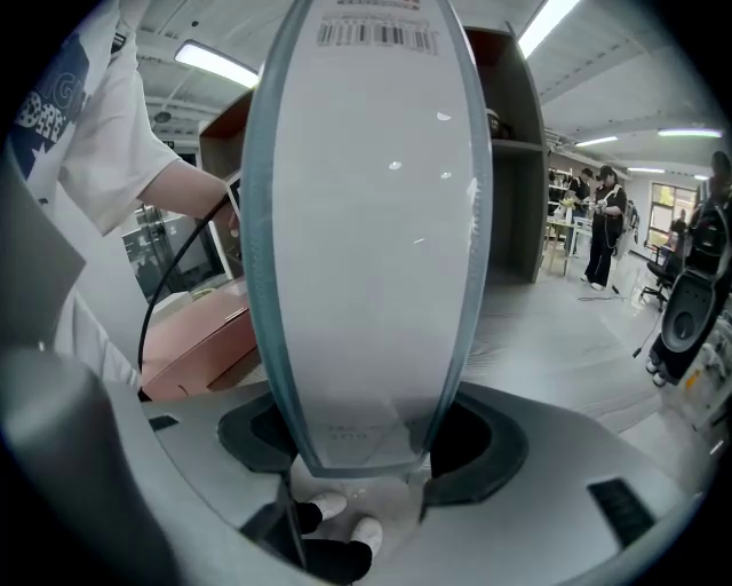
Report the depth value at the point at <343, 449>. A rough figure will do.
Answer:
6 cm
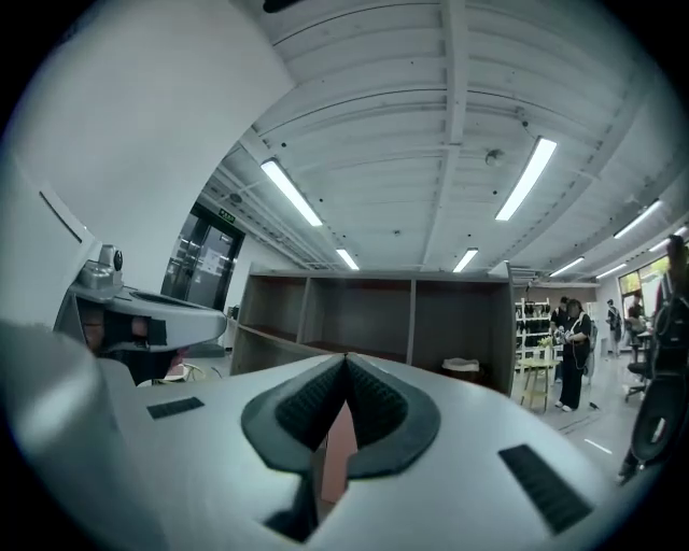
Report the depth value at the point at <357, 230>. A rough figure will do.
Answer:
315 cm
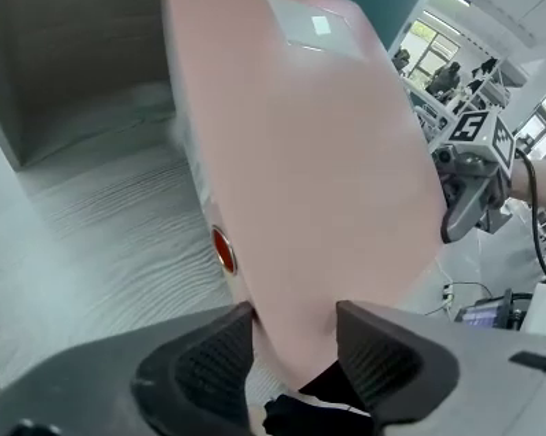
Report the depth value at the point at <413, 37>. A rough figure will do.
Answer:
322 cm
